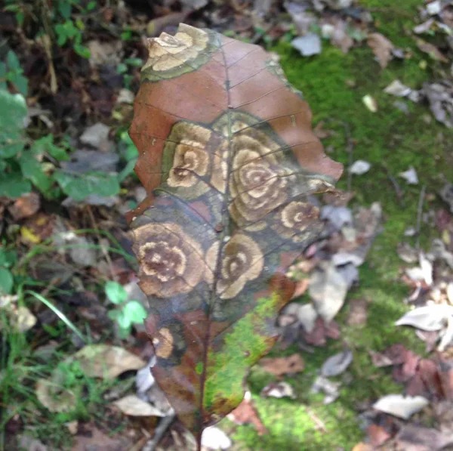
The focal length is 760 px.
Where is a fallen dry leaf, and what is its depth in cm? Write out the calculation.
Location: (106, 360)
Endpoints: (69, 357), (146, 363)
Size in pixels = √((146 − 69)² + (363 − 357)²) = 77 px
Real size ≈ 7.0 cm
Depth = focal length × real size ÷ size in pixels = 760 × 7.0 ÷ 77 = 69.1 cm
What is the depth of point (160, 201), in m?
0.42
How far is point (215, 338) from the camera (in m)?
0.42
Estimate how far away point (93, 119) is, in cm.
83.0
